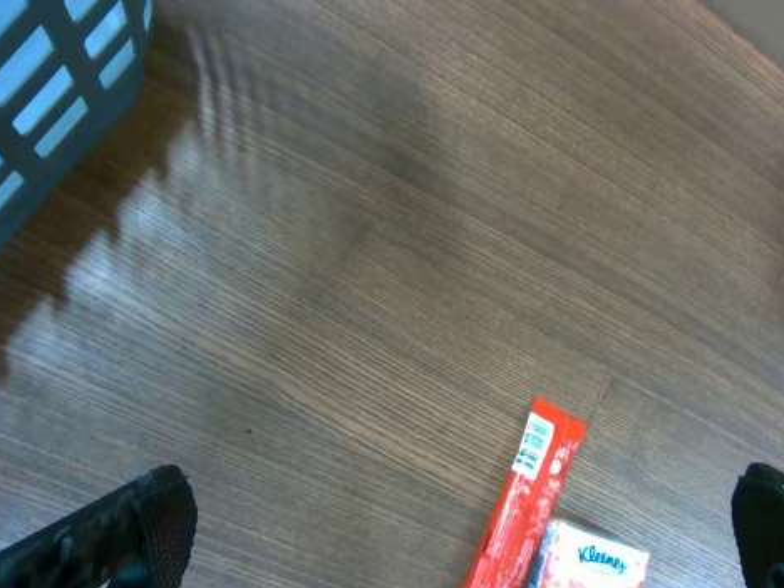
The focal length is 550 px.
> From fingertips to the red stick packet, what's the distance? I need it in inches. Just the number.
8.5
